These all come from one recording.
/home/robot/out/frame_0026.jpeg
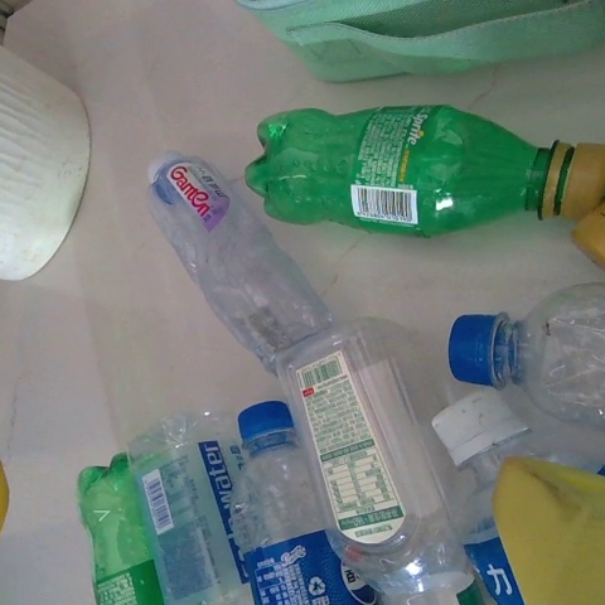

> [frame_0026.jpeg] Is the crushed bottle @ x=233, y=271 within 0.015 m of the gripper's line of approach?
No.
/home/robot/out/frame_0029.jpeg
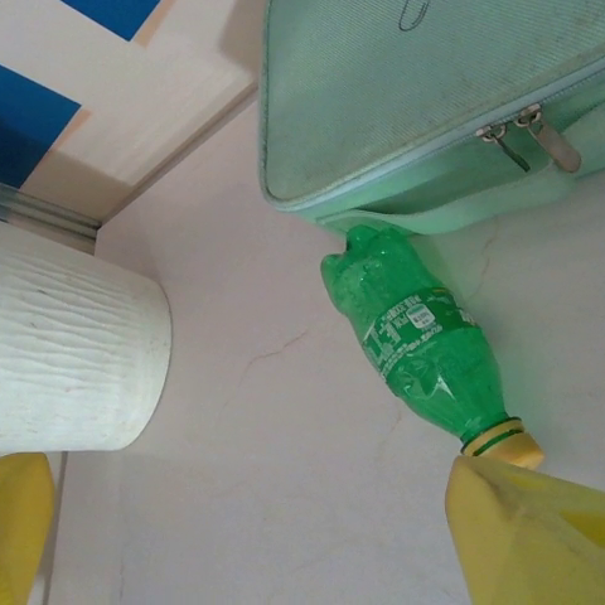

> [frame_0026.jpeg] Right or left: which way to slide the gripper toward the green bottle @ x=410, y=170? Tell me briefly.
Right!
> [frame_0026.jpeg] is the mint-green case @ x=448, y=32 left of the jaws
No.
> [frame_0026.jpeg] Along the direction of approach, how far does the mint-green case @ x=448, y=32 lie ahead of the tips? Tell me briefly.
0.165 m from the fingertips.
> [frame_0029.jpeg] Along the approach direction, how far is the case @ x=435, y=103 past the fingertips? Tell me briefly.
0.194 m from the fingertips.
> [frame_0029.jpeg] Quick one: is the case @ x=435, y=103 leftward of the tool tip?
No.
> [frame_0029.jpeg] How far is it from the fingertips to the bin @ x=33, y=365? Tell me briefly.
Around 0.406 m to the bin @ x=33, y=365.
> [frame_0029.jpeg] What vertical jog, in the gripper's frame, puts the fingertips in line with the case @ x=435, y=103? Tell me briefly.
About 0.051 m up.
